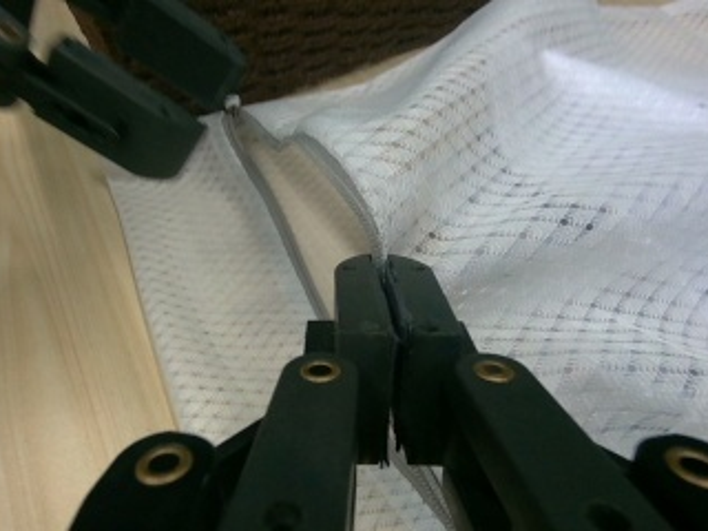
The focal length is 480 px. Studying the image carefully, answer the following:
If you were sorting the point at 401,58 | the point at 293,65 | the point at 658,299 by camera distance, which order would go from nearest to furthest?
1. the point at 658,299
2. the point at 293,65
3. the point at 401,58

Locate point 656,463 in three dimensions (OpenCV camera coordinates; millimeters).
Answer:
(35, 23, 56)

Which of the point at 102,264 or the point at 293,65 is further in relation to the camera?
the point at 293,65

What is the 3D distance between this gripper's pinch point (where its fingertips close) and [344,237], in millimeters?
126

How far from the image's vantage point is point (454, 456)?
0.07 meters

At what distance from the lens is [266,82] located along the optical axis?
285 millimetres

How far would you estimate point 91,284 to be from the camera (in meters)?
0.22

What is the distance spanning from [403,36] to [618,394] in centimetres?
24.5

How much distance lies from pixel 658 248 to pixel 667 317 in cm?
3.5

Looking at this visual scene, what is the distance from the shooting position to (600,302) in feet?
0.70

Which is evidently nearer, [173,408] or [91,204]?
[173,408]

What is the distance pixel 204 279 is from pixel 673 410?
8.04 inches

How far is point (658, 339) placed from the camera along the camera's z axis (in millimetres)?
206

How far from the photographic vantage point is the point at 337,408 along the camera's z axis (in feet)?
0.21

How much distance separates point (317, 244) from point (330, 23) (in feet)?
0.45

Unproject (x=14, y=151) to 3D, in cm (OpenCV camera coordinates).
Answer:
(-19.3, -6.5, 26.5)

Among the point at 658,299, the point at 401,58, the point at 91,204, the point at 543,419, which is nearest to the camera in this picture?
the point at 543,419

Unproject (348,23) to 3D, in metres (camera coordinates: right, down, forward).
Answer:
(-0.004, -0.144, 0.284)

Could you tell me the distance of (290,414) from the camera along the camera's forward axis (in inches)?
2.41

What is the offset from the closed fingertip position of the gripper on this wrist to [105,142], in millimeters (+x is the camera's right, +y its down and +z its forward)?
(-82, -44, 32)

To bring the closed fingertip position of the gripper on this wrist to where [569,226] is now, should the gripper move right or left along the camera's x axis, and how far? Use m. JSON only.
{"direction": "right", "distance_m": 0.094}

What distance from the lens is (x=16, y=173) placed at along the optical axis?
25.6 cm

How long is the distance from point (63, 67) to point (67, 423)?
13.4 cm

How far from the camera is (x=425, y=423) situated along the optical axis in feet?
0.26

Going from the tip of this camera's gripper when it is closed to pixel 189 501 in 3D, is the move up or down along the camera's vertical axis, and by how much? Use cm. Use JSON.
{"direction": "down", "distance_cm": 1.9}

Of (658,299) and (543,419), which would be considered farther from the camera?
(658,299)

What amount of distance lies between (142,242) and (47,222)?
0.05 meters
